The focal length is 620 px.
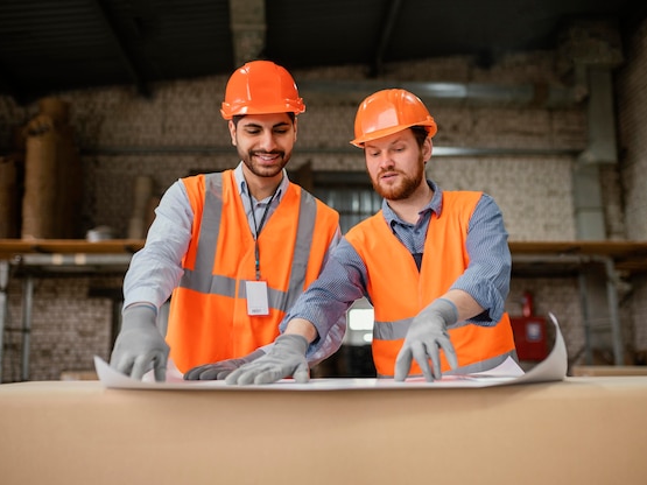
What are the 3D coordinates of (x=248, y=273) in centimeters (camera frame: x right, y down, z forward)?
(-27, 11, 221)

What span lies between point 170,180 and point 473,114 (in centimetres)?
549

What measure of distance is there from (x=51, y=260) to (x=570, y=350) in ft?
27.6

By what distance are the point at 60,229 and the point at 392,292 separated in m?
8.02

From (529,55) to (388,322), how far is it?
416 inches

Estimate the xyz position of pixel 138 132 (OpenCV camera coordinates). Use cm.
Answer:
(-320, -190, 1075)

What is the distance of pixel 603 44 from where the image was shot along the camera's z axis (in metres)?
10.3

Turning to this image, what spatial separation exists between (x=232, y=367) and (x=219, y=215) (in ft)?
2.29

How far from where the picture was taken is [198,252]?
221 centimetres

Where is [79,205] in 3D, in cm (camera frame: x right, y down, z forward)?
(-391, -59, 1003)

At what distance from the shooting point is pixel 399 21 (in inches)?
373

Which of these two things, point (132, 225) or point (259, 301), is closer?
point (259, 301)

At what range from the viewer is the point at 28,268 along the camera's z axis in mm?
9698

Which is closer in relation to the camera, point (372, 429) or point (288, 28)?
point (372, 429)

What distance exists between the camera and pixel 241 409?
0.94 m

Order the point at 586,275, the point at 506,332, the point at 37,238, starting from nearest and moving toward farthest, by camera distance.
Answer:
the point at 506,332, the point at 37,238, the point at 586,275

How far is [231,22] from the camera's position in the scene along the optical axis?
838 centimetres

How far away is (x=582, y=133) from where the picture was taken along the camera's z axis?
11102mm

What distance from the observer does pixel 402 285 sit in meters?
2.06

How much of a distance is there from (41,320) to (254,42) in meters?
5.69

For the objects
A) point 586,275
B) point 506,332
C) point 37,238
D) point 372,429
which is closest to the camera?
point 372,429

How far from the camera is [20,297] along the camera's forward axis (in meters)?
10.2

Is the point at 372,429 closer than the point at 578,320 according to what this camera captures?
Yes
